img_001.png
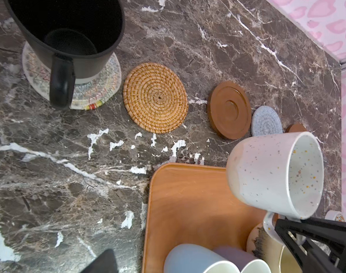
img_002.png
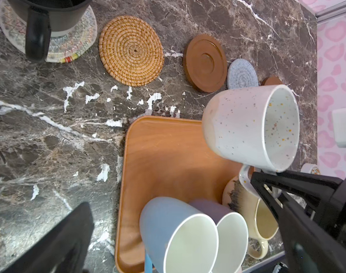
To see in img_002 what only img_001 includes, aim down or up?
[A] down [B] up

B

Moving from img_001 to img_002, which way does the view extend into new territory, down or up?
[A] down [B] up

A

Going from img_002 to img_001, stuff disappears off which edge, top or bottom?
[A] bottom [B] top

A

